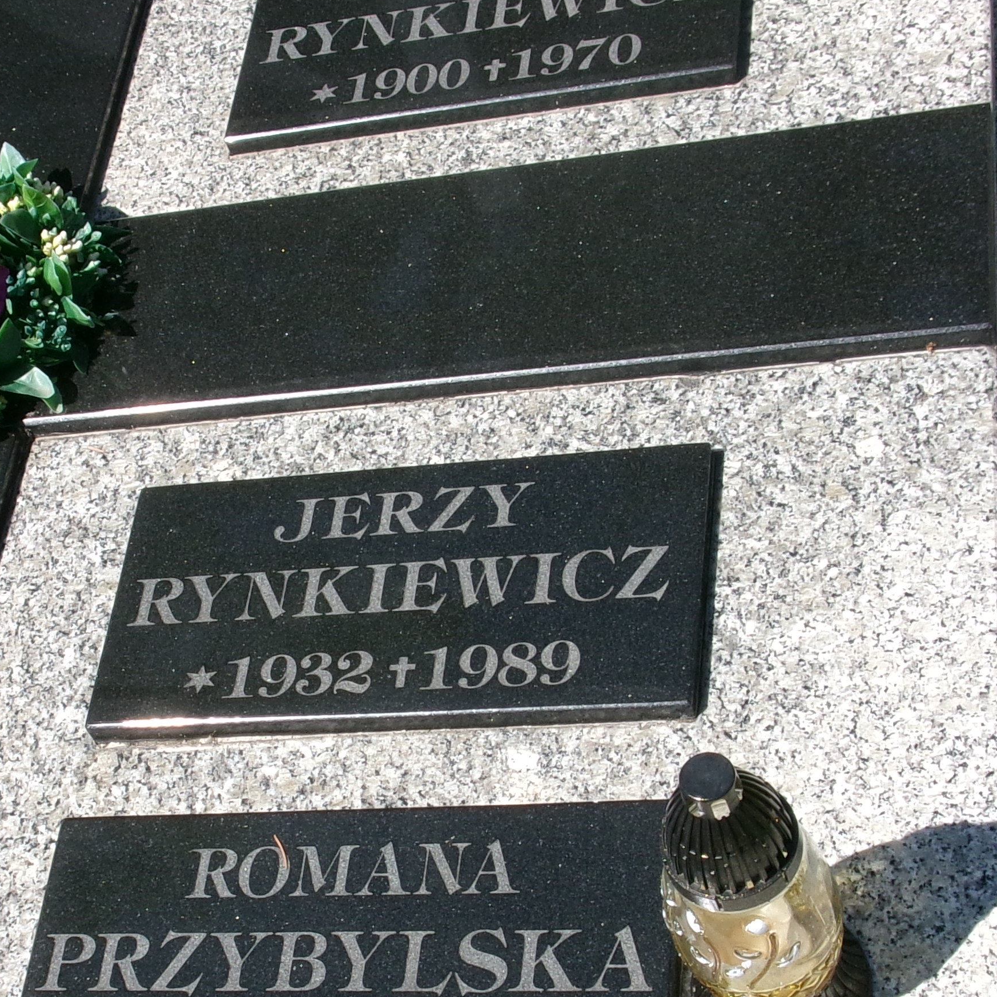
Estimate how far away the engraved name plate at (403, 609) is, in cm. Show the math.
Edge pixels: (112, 605), (713, 581)
Physical span parallel to the image plane ≈ 38.6 cm
Span in pixels = √((713 − 112)² + (605 − 581)²) = 601 px
Focal length ≈ 2130 px
Distance = focal length × physical span / span in pixels = 2130 × 38.6 / 601 = 136.8 cm
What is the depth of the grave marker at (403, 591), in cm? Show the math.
Edge pixels: (113, 606), (713, 579)
Physical span parallel to the image plane ≈ 38.6 cm
Span in pixels = √((713 − 113)² + (606 − 579)²) = 601 px
Distance = focal length × physical span / span in pixels = 2130 × 38.6 / 601 = 136.8 cm
